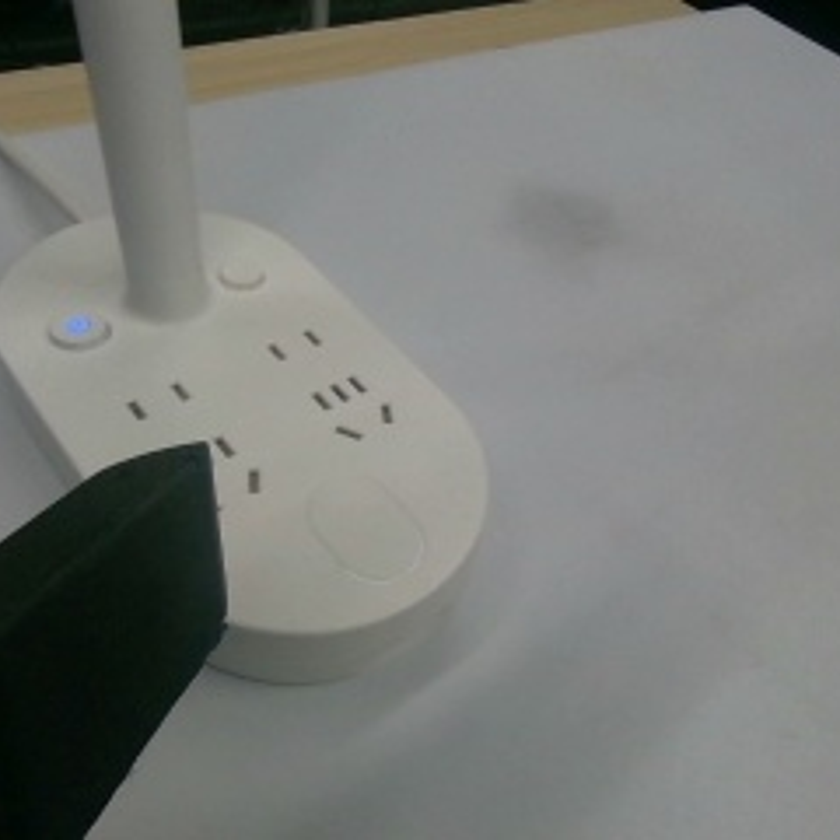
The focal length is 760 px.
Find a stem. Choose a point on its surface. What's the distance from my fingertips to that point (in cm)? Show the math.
Where the fingertips would meet: pixel (576, 470), depth ≈ 11.4 cm
Stem: pixel (145, 159), depth ≈ 19.4 cm
Ahead = object depth - fingertip depth = 19.4 - 11.4 = 8.0 cm
Right of the fingertips ≈ -10.3 cm
Down from the fingertips ≈ -7.4 cm
Straight-line distance = √(ahead² + right² + down²) = √(8.0² + (-10.3)² + (-7.4)²) = 15.0 cm
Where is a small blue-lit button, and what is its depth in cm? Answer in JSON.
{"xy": [78, 327], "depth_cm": 22.2}
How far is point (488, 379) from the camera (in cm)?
29.1
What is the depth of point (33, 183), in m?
0.31
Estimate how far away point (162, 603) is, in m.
0.08
